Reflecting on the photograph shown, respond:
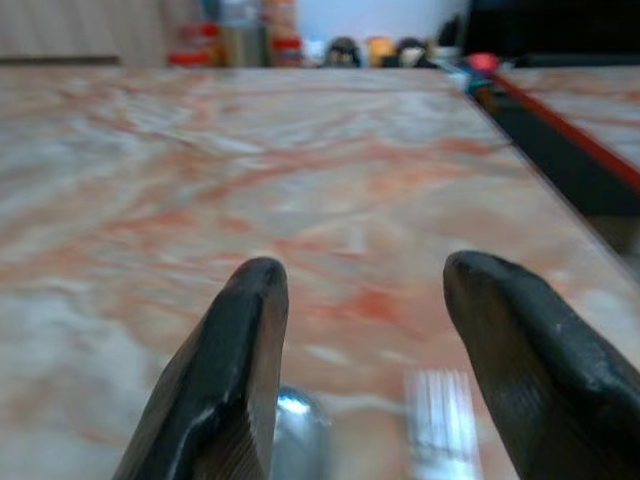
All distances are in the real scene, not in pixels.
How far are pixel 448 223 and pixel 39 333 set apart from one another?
283mm

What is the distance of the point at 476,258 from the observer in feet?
0.305

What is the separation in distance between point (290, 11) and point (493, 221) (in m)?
1.148

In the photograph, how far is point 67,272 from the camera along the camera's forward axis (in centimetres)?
27.9

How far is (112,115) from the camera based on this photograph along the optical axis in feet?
1.831

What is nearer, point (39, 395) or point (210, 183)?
point (39, 395)

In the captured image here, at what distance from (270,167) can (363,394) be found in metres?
0.269

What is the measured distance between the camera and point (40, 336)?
23.1 centimetres

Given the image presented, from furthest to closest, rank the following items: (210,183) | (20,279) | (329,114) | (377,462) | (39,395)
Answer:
(329,114) → (210,183) → (20,279) → (39,395) → (377,462)

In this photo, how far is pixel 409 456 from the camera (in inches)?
6.83

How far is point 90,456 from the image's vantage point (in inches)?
6.94

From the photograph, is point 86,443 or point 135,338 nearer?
point 86,443

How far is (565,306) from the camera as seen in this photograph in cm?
7.4

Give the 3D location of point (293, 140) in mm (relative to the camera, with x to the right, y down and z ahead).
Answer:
(-32, -115, 474)

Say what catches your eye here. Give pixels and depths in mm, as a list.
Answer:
- spoon [297, 432]: 165 mm

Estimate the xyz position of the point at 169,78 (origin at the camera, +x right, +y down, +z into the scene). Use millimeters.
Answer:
(-296, -317, 803)

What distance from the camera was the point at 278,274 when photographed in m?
0.089

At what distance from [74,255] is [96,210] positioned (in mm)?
64
